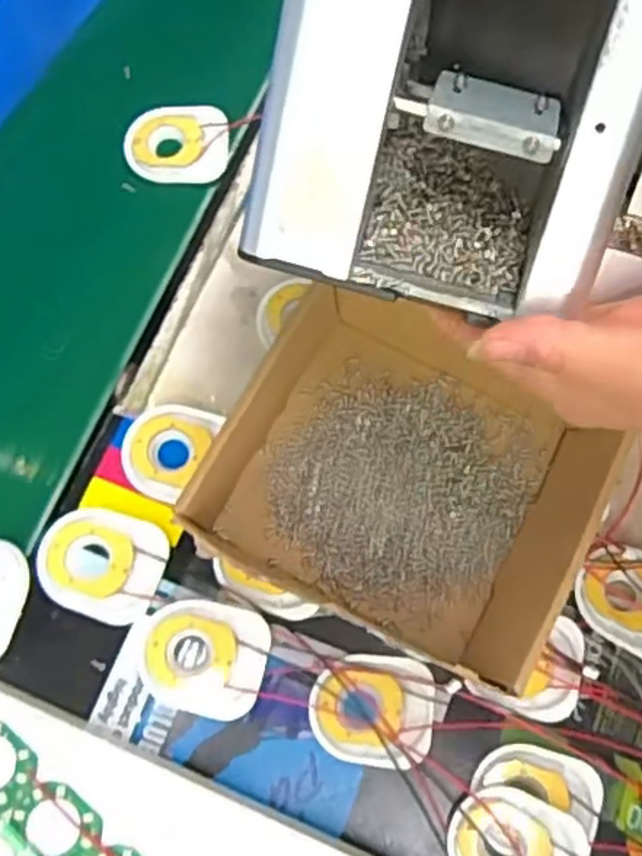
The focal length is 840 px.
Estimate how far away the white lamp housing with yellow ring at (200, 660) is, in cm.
38.8
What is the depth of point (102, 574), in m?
0.397
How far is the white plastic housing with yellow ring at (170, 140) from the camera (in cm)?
48.2
